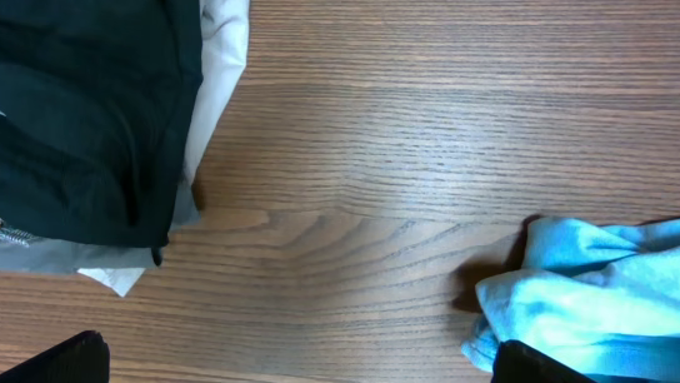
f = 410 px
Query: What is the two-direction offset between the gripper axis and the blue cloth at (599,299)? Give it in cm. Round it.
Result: right 17, down 8
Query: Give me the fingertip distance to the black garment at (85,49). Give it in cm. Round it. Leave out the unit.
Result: 18
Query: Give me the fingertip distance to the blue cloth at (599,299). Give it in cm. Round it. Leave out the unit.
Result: 22
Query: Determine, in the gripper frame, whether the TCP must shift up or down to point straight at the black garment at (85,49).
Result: up
